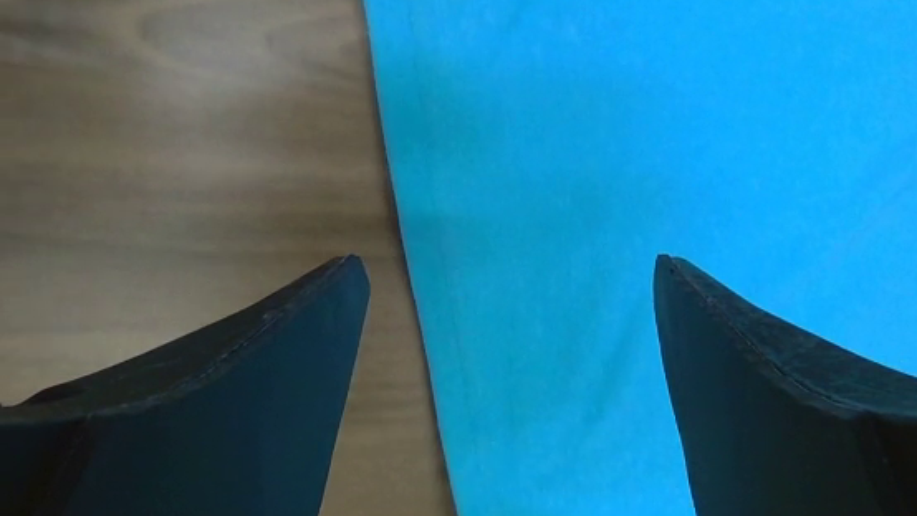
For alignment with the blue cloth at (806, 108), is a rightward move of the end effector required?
Yes
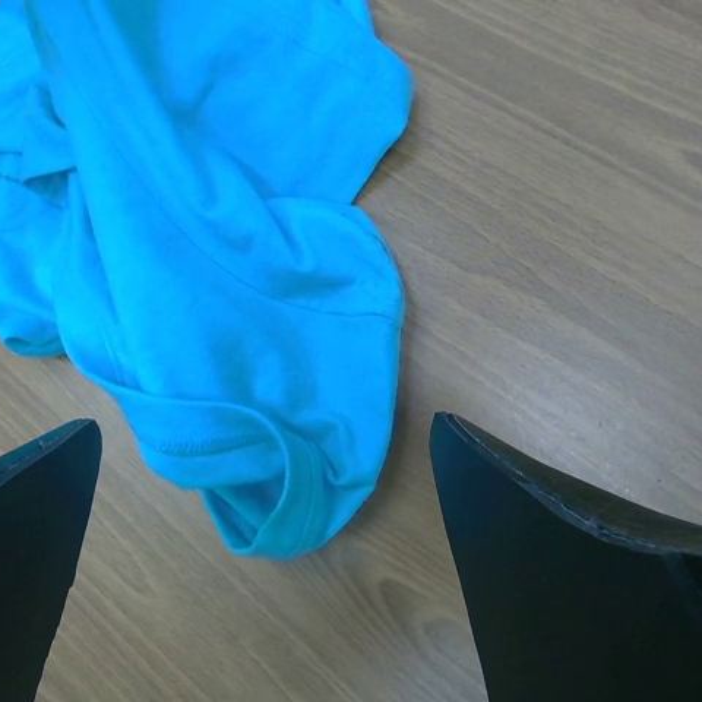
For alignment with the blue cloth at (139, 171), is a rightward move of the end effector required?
No
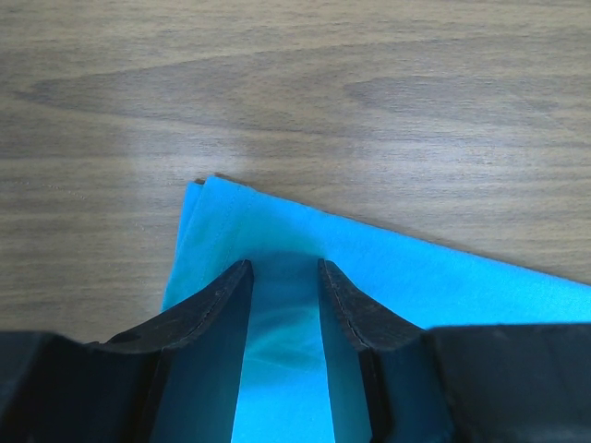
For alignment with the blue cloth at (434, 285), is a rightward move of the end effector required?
Yes
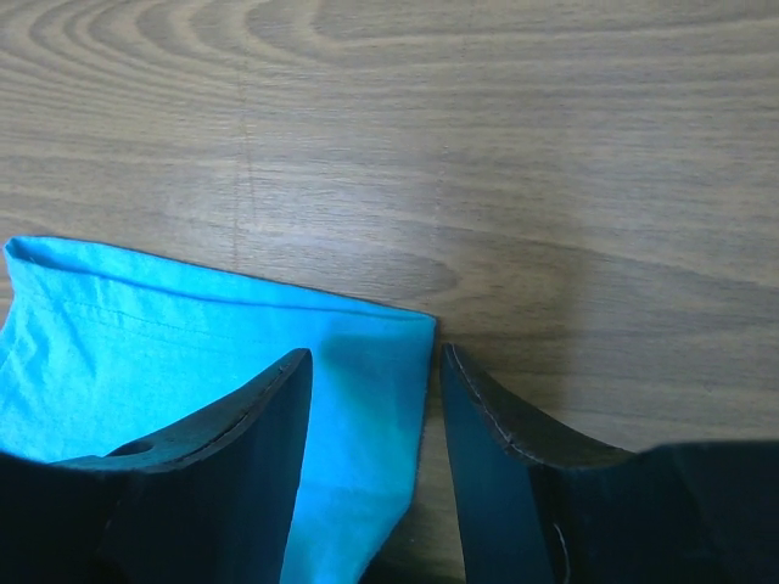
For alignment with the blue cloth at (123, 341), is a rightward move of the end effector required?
No
